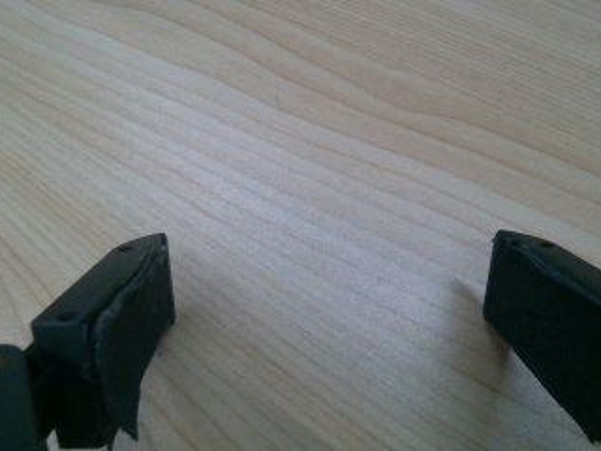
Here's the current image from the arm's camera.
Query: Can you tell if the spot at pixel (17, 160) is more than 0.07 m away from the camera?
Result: Yes
